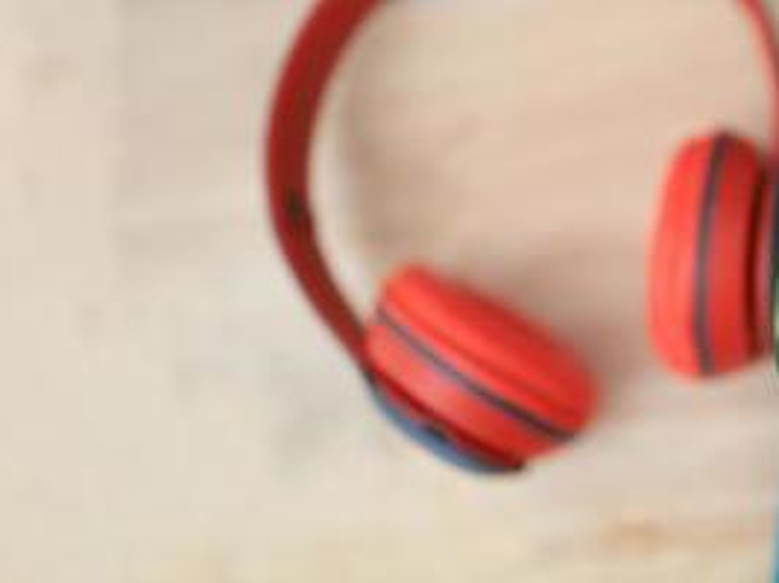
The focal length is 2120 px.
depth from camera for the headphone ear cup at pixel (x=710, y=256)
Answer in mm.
Roughly 561 mm from the viewpoint.

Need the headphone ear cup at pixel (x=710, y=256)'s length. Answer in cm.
That's around 6.5 cm.

